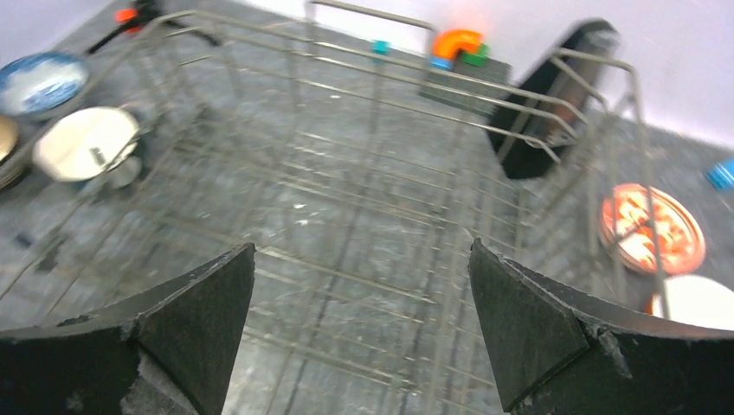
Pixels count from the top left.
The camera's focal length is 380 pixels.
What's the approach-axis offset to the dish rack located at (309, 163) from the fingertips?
about 0.297m

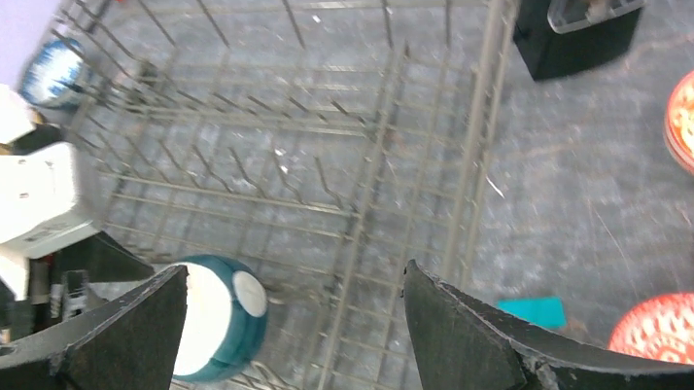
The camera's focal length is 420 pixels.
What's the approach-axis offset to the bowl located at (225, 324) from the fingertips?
about 0.068m

